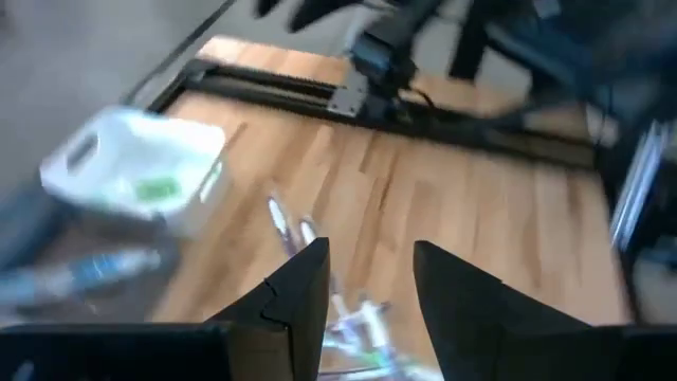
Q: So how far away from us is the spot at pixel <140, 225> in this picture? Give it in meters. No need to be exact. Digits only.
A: 0.44
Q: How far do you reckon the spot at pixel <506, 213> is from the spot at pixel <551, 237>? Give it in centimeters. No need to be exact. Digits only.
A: 7
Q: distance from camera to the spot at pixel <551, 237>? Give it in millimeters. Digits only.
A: 465
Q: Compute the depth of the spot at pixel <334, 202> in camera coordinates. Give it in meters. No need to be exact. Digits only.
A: 0.49
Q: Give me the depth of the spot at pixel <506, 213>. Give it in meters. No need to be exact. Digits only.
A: 0.49
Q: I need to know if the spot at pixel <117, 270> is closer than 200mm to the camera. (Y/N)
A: N
